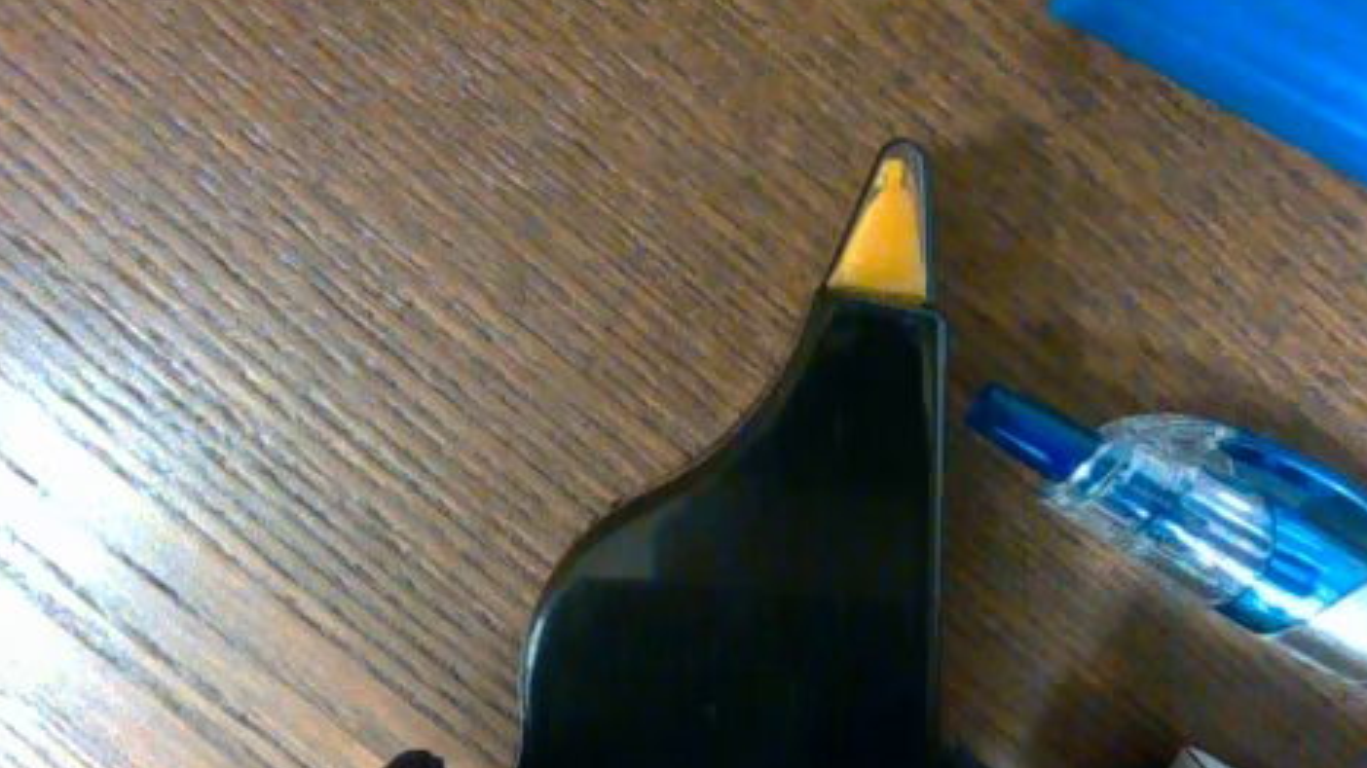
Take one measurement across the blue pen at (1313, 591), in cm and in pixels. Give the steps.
True size ≈ 1.6 cm
Edge pixels: (1284, 648), (1366, 493)
Size in the image = sqrt((1366 - 1284)^2 + (648 - 493)^2) = 175 px
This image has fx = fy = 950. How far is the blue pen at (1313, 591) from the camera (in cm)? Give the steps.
Distance = focal length * true size / size in the image = 950 * 1.6 / 175 = 8.7 cm
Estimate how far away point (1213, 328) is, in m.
0.09
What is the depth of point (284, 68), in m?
0.10
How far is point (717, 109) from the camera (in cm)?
9.4
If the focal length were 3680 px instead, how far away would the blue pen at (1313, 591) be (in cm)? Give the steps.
Distance = focal length * true size / size in the image = 3680 * 1.6 / 175 = 33.6 cm
